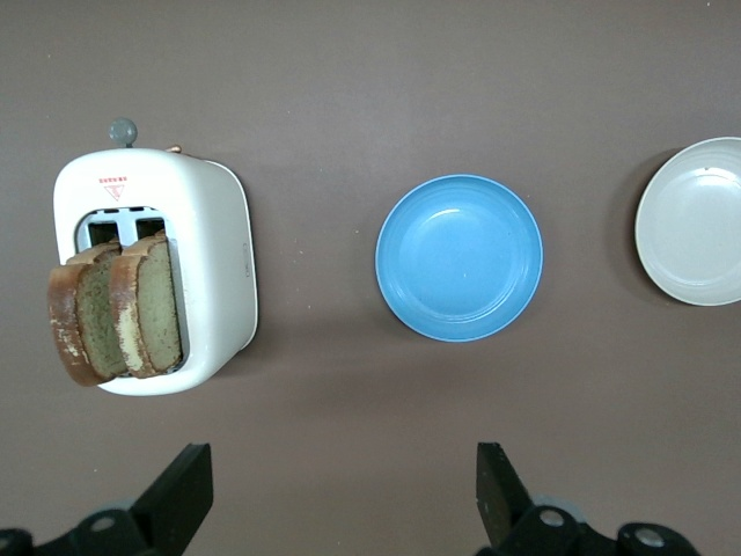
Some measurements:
deeper object, the white toaster vs the blue plate ... The blue plate.
width (the blue plate) ... 20.0 cm.
